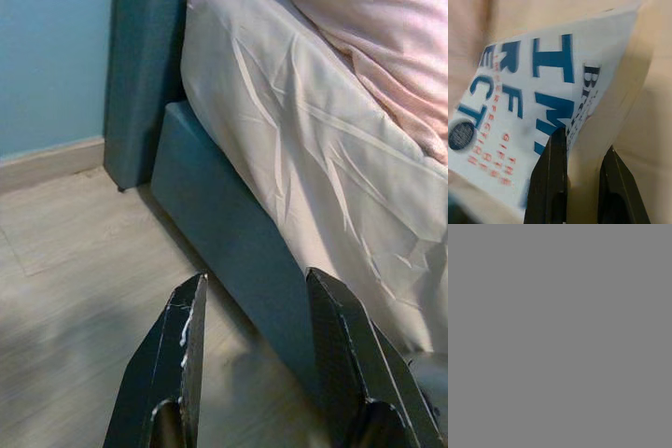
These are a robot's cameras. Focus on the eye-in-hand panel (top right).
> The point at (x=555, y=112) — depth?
107 millimeters
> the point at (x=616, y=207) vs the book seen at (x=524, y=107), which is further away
the book seen at (x=524, y=107)
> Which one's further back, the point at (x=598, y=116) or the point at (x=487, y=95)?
the point at (x=487, y=95)
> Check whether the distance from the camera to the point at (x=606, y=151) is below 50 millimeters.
nope
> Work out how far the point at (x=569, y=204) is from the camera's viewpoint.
70 millimeters
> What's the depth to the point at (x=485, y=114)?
143 millimeters
